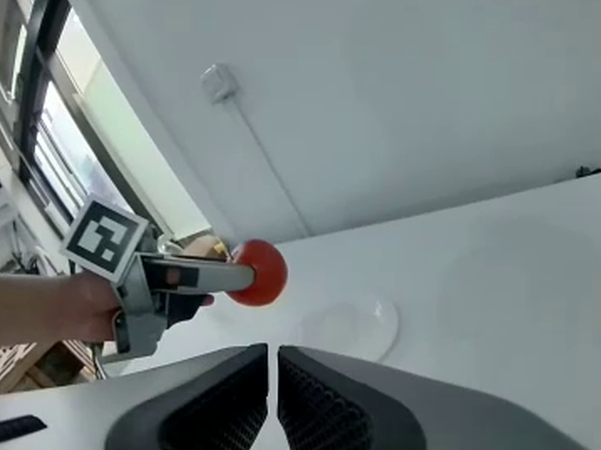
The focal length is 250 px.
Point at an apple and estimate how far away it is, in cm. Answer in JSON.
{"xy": [260, 271], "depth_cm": 28.3}
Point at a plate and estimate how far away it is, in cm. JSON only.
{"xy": [349, 325], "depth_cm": 36.0}
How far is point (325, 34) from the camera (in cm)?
47.6
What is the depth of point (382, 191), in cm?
61.9
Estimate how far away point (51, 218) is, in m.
2.646
